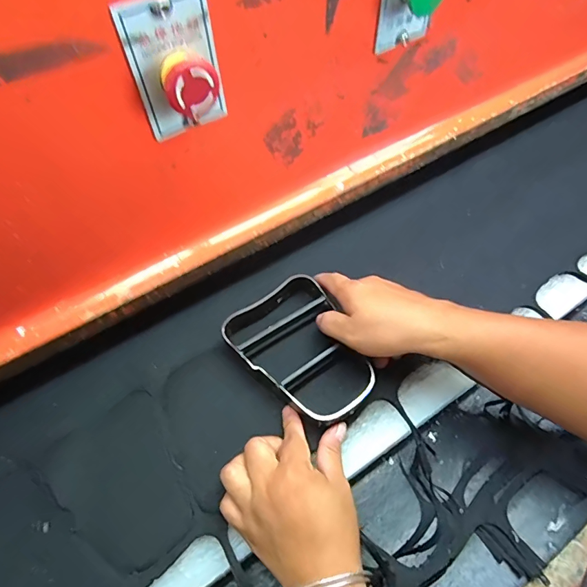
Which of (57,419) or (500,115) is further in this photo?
(500,115)

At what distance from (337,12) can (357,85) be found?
7.4 cm

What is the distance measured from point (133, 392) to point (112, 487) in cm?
8.4

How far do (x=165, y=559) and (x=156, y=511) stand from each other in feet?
0.117

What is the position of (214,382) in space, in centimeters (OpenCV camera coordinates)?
(-7.9, 8.8, 41.5)

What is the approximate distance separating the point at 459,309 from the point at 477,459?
6.29 inches

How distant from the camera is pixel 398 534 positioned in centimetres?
37.2

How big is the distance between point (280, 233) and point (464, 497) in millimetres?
312

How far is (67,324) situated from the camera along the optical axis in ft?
1.230

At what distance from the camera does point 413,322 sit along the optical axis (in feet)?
1.157

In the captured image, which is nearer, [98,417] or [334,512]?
[334,512]

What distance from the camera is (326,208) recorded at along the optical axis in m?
0.465

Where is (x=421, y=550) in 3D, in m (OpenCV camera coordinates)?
(0.112, 0.224, 0.362)

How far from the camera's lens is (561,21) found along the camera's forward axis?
1.688ft

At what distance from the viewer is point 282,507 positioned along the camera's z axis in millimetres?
306

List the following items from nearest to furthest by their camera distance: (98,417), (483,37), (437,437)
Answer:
(98,417) < (437,437) < (483,37)

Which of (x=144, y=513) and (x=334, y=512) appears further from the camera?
(x=144, y=513)

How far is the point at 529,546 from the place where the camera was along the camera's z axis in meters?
0.351

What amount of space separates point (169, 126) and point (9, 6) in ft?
0.376

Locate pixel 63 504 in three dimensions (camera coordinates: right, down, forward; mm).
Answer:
(-193, 177, 350)

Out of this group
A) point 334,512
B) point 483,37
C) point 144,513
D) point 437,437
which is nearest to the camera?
point 334,512

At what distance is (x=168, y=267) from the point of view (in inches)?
15.89

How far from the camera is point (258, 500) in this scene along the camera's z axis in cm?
31.8
